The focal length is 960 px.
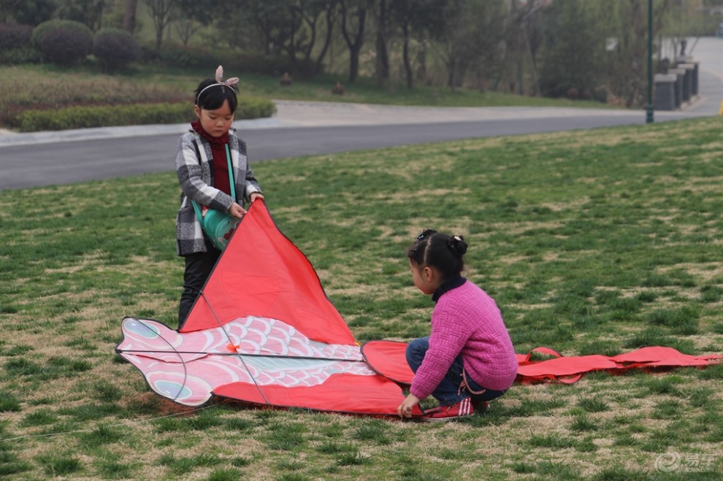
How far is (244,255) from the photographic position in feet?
20.9

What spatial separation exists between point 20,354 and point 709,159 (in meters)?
13.4

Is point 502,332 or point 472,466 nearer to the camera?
point 472,466

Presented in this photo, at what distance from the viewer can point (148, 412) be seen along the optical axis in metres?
5.45

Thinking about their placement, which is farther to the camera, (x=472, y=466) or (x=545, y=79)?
(x=545, y=79)

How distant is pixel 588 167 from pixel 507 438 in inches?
503

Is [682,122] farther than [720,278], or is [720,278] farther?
[682,122]

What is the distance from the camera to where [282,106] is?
40.8m

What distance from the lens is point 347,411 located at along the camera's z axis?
5.46 m

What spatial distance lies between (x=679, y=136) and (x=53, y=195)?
508 inches

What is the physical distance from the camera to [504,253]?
36.8 feet

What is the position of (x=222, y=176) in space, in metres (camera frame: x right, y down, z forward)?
(-0.92, -0.42, 6.30)

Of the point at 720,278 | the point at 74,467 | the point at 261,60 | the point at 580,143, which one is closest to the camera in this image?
the point at 74,467

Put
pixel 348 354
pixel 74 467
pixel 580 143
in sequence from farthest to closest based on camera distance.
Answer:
pixel 580 143, pixel 348 354, pixel 74 467

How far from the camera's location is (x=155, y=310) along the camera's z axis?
8344 mm

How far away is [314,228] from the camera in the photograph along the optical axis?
13.0 meters

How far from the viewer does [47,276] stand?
9836 mm

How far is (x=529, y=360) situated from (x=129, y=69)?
39591mm

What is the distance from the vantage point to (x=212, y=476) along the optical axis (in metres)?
4.32

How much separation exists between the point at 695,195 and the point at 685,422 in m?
9.63

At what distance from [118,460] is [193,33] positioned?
5917cm

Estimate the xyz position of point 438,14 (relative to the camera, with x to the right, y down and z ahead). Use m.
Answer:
(4.06, -11.92, 50.28)

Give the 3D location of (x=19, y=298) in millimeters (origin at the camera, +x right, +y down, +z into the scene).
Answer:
(-3145, 537, 8781)
